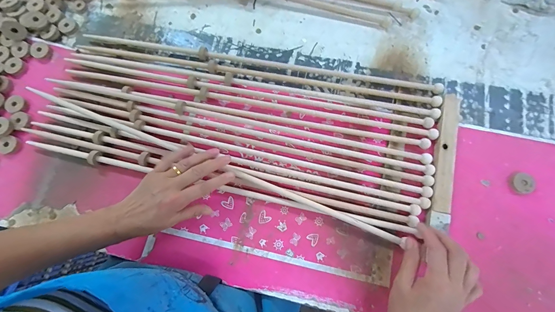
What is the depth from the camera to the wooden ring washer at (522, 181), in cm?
41.6
